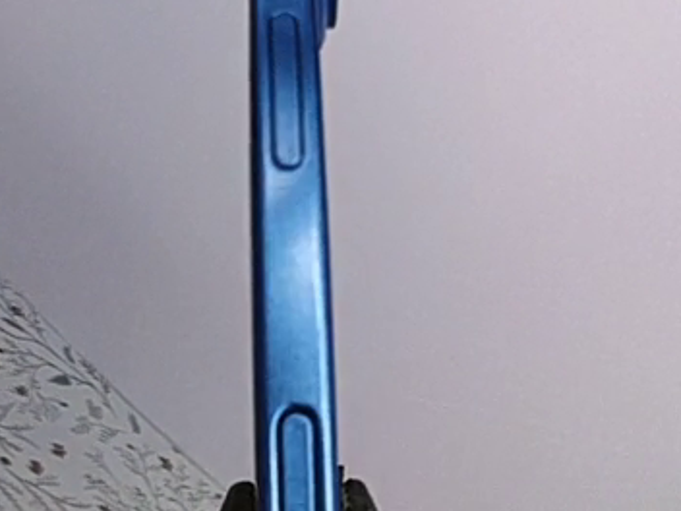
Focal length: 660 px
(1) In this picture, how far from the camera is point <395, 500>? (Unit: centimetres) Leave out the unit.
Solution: 75
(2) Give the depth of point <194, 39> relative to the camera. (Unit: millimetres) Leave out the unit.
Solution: 605
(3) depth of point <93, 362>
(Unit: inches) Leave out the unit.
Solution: 28
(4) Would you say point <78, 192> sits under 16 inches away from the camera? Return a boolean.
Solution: False
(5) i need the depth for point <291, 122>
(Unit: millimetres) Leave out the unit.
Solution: 64
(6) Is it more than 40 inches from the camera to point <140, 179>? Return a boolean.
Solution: False
